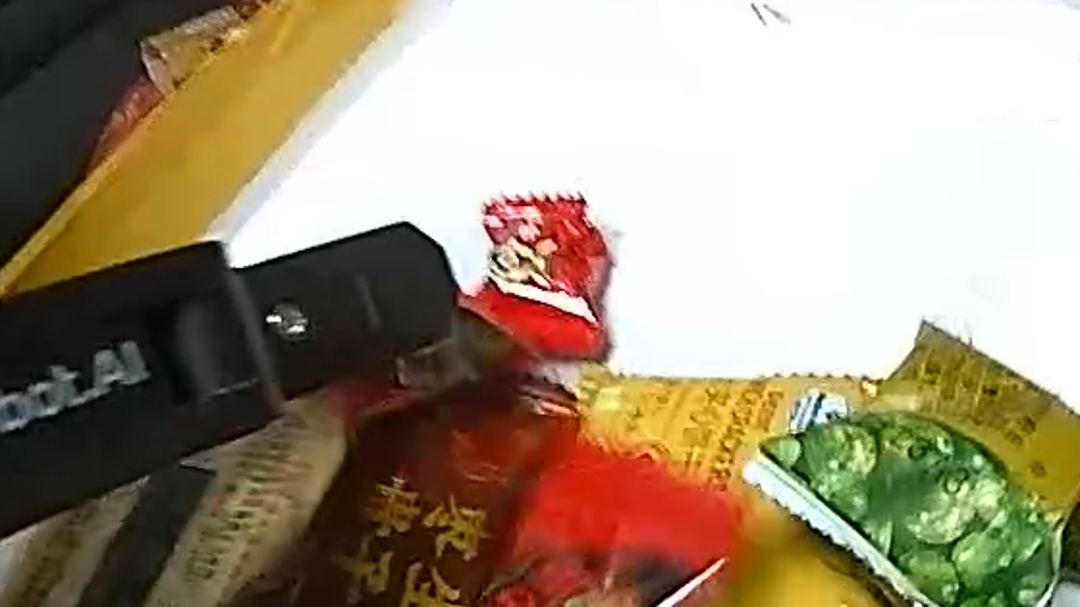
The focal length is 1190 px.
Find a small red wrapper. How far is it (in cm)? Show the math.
Position in the image: (548, 257)
Edge pixels: (488, 273), (605, 278)
Size in the image = √((605 - 488)² + (278 - 273)²) = 117 px
True size ≈ 2.3 cm
Depth = focal length · true size / size in the image = 1190 · 2.3 / 117 = 23.4 cm
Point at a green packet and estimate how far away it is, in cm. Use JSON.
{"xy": [965, 482], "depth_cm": 14.3}
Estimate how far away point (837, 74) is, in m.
0.274
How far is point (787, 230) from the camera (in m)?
0.241
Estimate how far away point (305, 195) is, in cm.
29.5
